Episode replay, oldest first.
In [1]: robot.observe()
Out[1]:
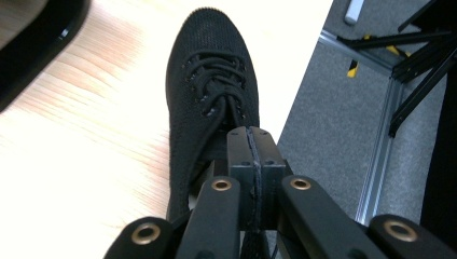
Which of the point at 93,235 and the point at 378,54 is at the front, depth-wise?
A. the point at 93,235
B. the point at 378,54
A.
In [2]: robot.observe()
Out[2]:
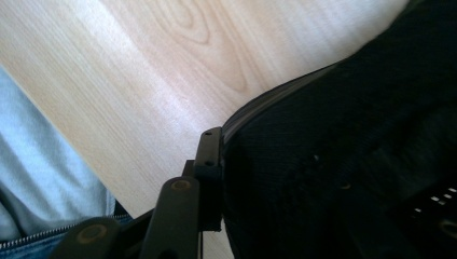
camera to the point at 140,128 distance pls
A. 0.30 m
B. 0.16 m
B.
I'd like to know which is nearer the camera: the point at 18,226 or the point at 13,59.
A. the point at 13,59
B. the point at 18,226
A.
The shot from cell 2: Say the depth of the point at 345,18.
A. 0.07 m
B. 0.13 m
B.
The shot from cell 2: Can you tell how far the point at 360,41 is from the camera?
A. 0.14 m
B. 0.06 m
A.
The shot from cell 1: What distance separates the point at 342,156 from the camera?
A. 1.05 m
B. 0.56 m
A.
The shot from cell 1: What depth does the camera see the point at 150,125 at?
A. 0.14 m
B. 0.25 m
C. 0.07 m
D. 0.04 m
B.
